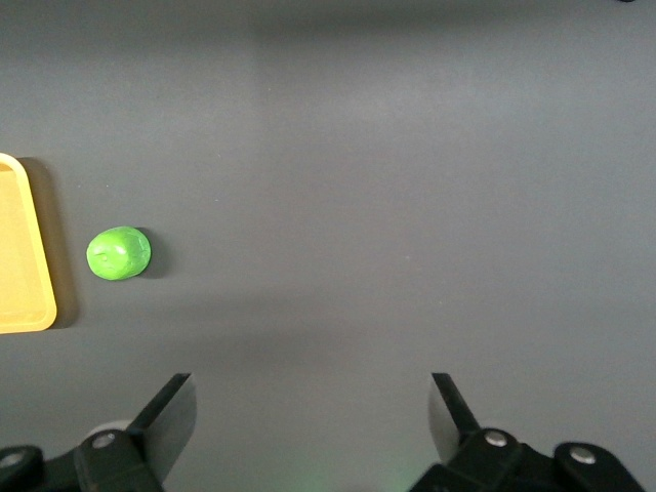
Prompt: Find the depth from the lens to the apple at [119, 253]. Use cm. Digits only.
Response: 53.3

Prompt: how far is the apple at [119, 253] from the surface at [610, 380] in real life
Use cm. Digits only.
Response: 75.5

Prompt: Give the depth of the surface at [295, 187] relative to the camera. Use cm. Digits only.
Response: 57.5

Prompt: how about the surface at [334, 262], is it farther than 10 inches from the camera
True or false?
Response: true

